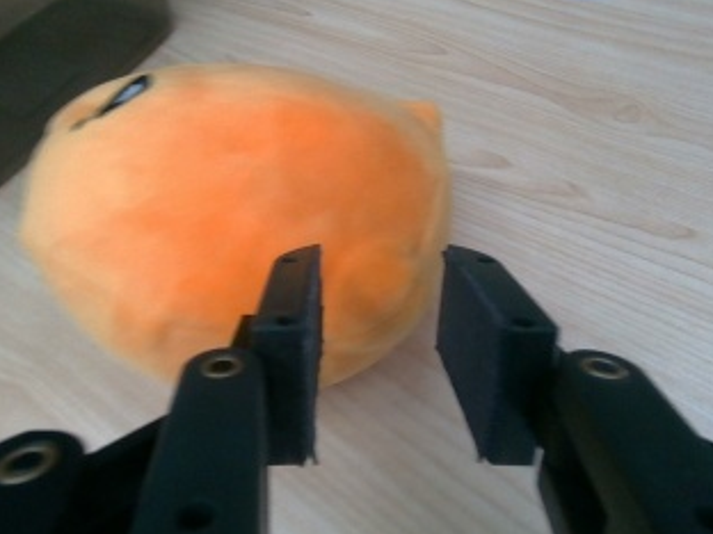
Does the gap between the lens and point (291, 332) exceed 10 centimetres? no
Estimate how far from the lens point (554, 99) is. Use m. 0.267 metres
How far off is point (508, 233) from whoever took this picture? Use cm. 22.7 centimetres
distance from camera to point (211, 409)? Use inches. 2.5 inches
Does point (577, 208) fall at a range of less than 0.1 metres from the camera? no
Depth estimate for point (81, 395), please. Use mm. 204 millimetres
